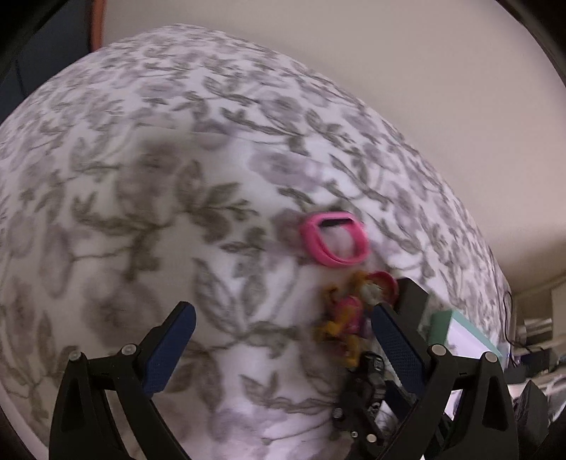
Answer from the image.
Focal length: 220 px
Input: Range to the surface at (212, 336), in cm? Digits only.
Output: 13.5
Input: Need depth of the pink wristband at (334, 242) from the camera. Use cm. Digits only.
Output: 19.4
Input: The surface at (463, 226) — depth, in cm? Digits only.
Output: 31.0
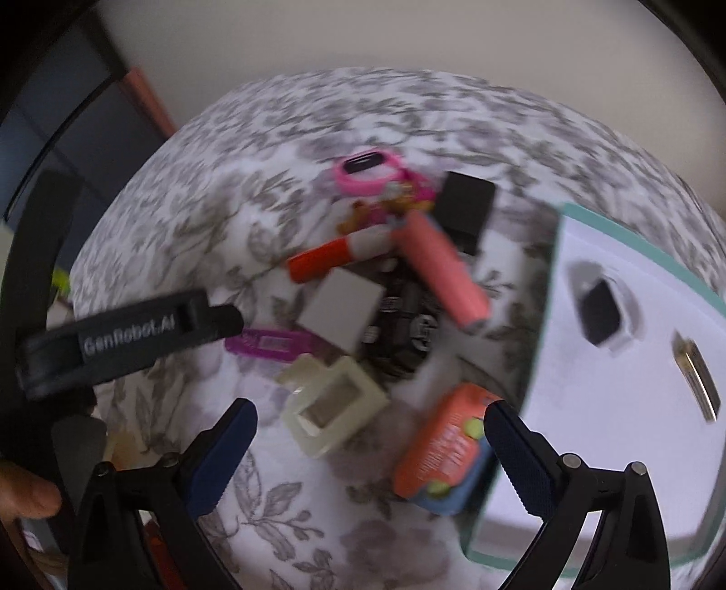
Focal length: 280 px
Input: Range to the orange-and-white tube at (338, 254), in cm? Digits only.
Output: 16.8
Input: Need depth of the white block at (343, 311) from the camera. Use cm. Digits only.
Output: 15.8
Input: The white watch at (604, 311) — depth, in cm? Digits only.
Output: 12.2
